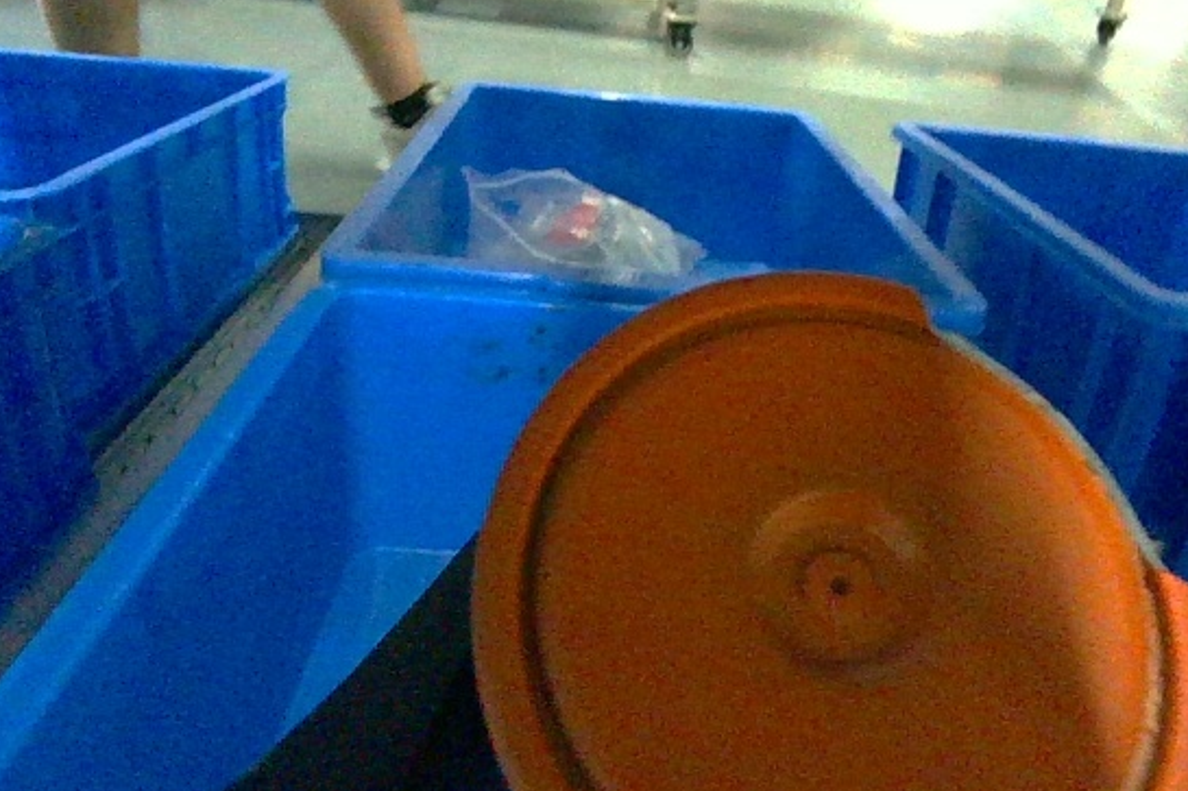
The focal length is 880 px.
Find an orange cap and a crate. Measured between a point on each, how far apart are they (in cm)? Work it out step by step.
Orange cap: pixel (807, 572), depth ≈ 6.4 cm
Crate: pixel (149, 157), depth ≈ 58.7 cm
Gap across the image ≈ 36.0 cm
Depth gap = 58.7 - 6.4 = 52.3 cm
Straight-line distance = √(gap across the image² + depth gap²) = √(36.0² + 52.3²) = 63.5 cm
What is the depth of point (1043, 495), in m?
0.06
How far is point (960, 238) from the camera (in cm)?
74.7
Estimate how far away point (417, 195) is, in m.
0.59
